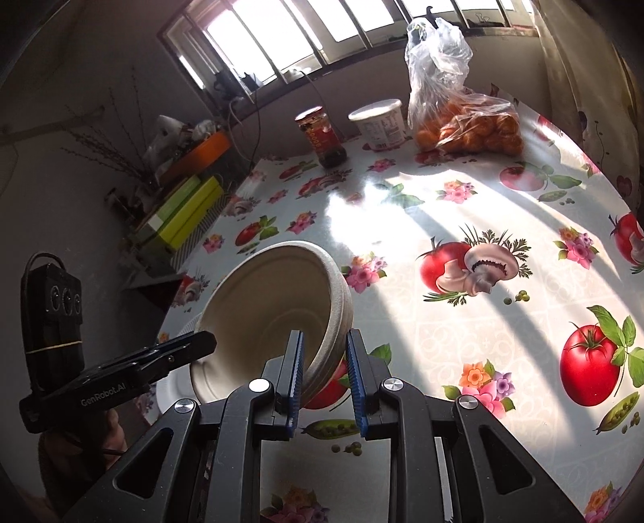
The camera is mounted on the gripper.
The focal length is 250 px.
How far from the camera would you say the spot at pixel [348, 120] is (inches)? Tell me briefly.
The spot at pixel [348, 120] sits about 24 inches away.
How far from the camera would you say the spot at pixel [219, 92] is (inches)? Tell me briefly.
Estimated at 26 inches.
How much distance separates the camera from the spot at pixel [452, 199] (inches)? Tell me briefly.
That's 11 inches.
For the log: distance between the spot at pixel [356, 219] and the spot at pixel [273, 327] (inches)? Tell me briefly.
Best guess: 8 inches.
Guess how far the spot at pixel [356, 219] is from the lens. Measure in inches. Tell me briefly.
I'd say 14 inches.
